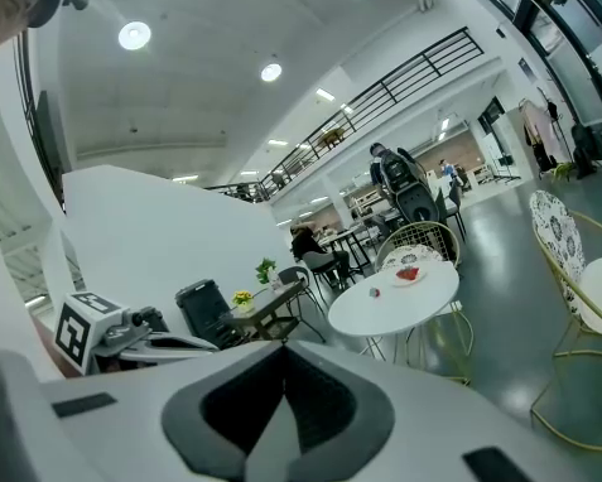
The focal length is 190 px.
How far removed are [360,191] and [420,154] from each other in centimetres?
203.5

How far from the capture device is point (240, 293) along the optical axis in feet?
4.813

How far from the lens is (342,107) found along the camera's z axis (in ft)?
15.199

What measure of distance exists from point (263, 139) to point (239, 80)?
184.6 centimetres

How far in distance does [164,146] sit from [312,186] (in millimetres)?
4657

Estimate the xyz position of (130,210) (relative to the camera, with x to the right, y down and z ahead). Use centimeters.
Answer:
(-257.4, -51.0, 227.2)

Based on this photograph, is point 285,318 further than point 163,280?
No

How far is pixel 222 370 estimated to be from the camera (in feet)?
0.208

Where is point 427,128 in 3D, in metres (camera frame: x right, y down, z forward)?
(3.294, -2.950, 4.140)

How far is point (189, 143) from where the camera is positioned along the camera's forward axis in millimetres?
5153

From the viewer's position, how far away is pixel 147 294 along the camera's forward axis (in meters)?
2.064

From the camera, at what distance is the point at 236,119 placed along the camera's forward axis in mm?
5331

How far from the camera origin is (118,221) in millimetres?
2067

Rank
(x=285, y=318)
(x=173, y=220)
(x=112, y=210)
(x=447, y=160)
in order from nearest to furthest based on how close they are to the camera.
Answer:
(x=285, y=318), (x=112, y=210), (x=173, y=220), (x=447, y=160)

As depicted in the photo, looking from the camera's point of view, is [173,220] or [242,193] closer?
[173,220]

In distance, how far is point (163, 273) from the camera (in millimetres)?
2367

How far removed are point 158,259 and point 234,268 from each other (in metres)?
1.362

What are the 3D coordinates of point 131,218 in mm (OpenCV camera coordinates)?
(-2518, -367, 2252)

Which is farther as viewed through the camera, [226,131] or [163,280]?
[226,131]

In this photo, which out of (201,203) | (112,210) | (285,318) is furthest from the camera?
(201,203)

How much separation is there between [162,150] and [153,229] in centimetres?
384.5

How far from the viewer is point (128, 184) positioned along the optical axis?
234.3cm

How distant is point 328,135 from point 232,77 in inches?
119.51
